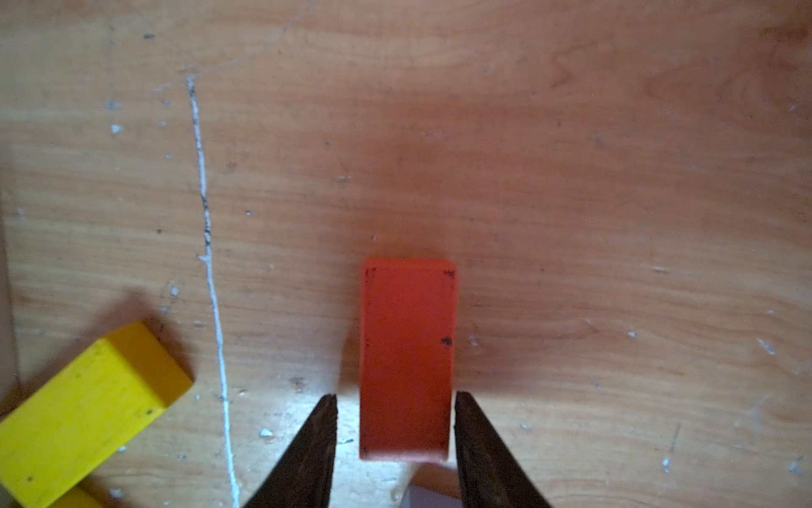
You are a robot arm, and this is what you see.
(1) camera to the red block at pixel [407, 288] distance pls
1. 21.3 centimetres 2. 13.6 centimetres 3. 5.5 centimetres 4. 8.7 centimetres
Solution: 4.
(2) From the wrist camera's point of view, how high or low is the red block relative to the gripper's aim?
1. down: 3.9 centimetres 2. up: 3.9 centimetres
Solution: 2.
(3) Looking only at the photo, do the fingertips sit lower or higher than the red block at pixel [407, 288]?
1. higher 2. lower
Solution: 2.
